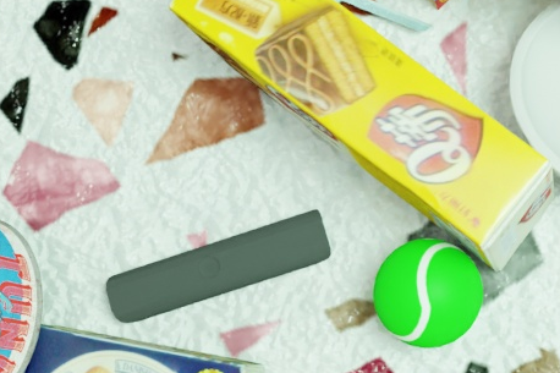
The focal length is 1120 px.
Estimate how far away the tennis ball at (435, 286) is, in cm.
66.6
